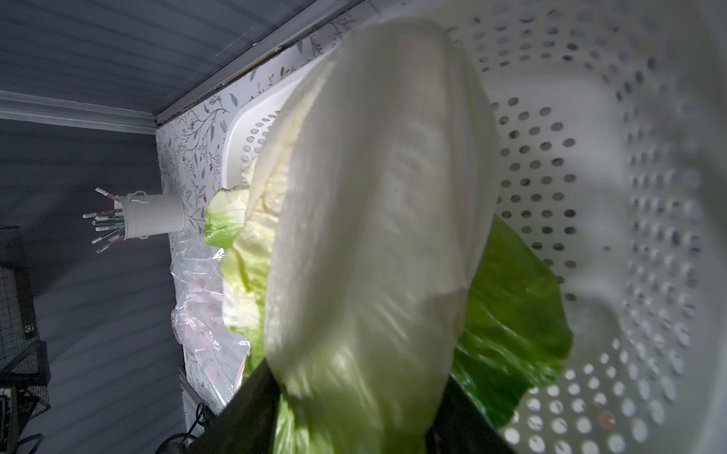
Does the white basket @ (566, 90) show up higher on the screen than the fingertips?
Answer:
Yes
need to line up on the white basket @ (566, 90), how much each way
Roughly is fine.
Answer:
Right: 0.13 m / up: 0.09 m
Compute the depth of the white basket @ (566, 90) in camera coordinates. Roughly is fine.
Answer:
0.15 m
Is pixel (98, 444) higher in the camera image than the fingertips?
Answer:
No
